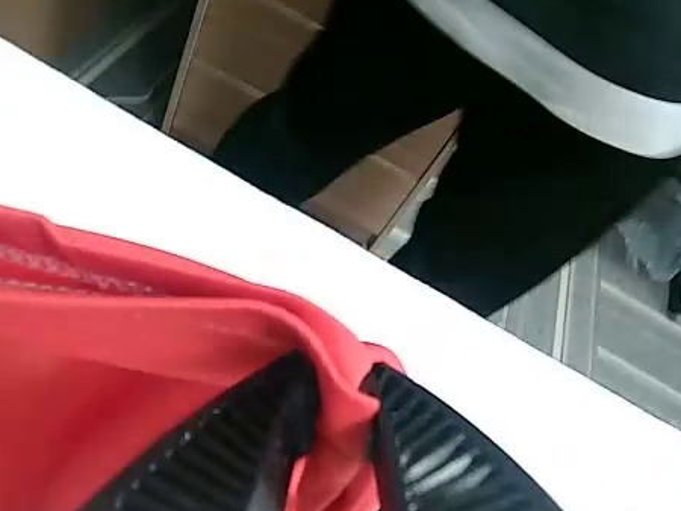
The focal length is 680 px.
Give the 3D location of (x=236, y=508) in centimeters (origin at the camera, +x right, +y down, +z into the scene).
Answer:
(-1.4, 3.3, 9.0)

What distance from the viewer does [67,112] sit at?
1.488 ft

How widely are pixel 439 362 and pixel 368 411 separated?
332mm

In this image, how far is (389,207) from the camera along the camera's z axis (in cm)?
135.3

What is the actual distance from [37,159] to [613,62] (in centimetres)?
43.8

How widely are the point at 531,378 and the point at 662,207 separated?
183.0 centimetres

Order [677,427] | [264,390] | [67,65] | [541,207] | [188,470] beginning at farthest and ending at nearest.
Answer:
[67,65] → [677,427] → [541,207] → [264,390] → [188,470]

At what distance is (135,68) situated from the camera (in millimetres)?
2042

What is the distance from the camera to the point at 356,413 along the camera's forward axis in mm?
123

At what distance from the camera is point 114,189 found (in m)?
0.430

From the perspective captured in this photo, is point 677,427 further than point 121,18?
No

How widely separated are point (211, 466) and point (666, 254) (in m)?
2.064

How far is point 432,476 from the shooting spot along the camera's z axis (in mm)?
96

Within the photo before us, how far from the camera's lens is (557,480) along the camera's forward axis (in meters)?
0.421

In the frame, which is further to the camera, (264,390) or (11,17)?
(11,17)

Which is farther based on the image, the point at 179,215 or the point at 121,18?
the point at 121,18

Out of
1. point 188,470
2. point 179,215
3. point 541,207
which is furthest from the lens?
point 541,207

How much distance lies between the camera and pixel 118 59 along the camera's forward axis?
2035 millimetres

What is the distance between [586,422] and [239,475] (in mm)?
416

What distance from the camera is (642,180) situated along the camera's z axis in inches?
26.81

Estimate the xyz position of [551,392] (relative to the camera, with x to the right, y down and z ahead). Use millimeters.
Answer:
(146, 95, 465)

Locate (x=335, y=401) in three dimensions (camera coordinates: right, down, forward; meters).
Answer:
(-0.001, 0.027, 0.125)

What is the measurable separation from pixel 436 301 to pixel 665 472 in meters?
0.196
